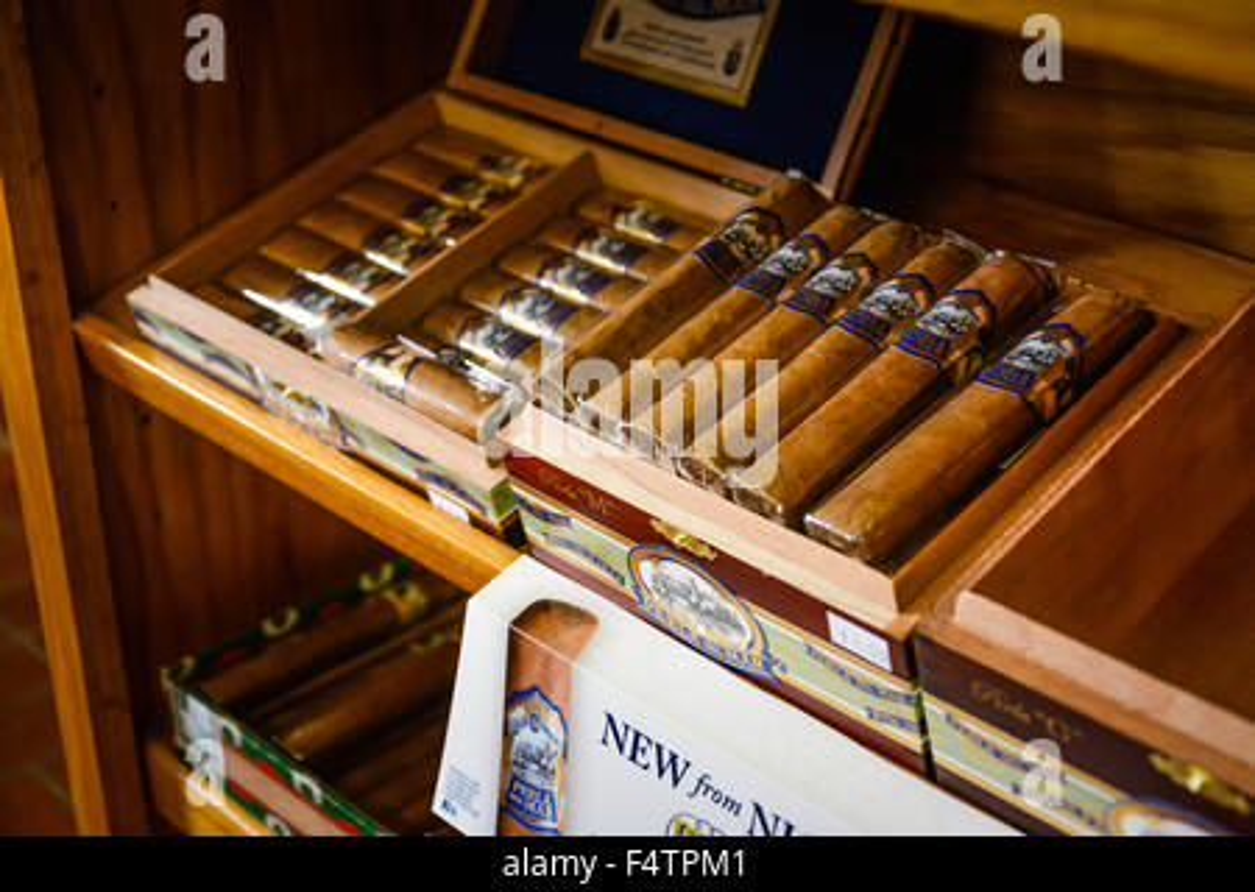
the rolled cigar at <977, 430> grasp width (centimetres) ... 2.0
